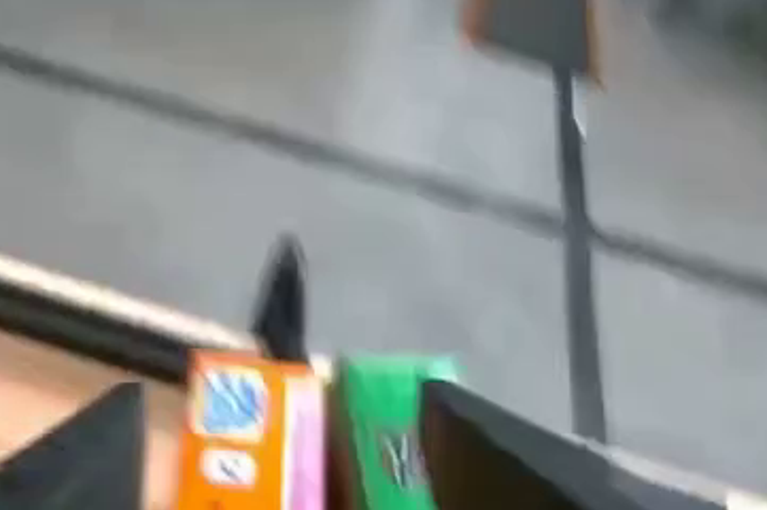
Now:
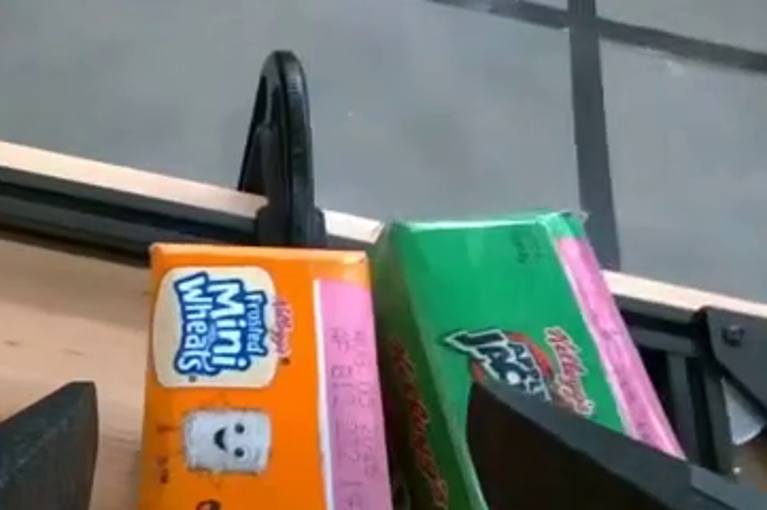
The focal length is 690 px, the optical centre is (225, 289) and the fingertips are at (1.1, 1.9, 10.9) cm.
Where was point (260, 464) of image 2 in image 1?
[246, 483]
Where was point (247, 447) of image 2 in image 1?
[240, 473]
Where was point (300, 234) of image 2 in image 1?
[288, 360]
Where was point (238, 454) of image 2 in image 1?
[234, 477]
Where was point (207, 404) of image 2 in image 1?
[219, 447]
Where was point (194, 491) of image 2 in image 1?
[206, 494]
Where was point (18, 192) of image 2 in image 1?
[76, 316]
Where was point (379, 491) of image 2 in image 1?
[316, 507]
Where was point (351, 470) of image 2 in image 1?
[300, 492]
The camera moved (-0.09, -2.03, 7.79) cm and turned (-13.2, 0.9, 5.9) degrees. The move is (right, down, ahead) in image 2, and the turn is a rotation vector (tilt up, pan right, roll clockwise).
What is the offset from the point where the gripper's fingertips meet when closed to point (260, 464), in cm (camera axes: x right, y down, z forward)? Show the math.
Match in image 1: (246, 483)
Lens distortion: small
Corrected for the turn = (246, 483) rotated by (13.2, -0.9, -5.9) degrees = (246, 317)
Disparity in y = 317 − 464 = -147 px
Pixels from centre = 317 − 289 = 28 px
Depth = (focal length × move down − pixels from centre × move ahead) / disparity = (690 × (-2.03) − 28 × 7.79) / (-147) = (-1400.7 − 218.12) / (-147) = -1618.82 / (-147) = 11.0 cm
Right of the camera = (x − centre x) × depth / focal length = (260 − 225) × 11.0 / 690 = 0.6 cm
Down from the camera = (y − centre y) × depth / focal length = (464 − 289) × 11.0 / 690 = 2.8 cm
From the fingertips = (right, down, depth) − fingertips = (0.6, 2.8, 11.0) − (1.1, 1.9, 10.9) = (-0.5, 0.9, 0.1) cm
If I closed now, would that point be between the fingertips? yes
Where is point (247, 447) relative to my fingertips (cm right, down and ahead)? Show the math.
Match in image 1: (240, 473)
Lens distortion: small
Corrected for the turn = (240, 473) rotated by (13.2, -0.9, -5.9) degrees = (239, 308)
Disparity in y = 308 − 447 = -139 px
Pixels from centre = 308 − 289 = 19 px
Depth = (focal length × move down − pixels from centre × move ahead) / disparity = (690 × (-2.03) − 19 × 7.79) / (-139) = (-1400.7 − 148.01) / (-139) = -1548.71 / (-139) = 11.1 cm
Right of the camera = (x − centre x) × depth / focal length = (247 − 225) × 11.1 / 690 = 0.4 cm
Down from the camera = (y − centre y) × depth / focal length = (447 − 289) × 11.1 / 690 = 2.5 cm
From the fingertips = (right, down, depth) − fingertips = (0.4, 2.5, 11.1) − (1.1, 1.9, 10.9) = (-0.7, 0.6, 0.2) cm
If I closed now, would that point be between the fingertips? yes
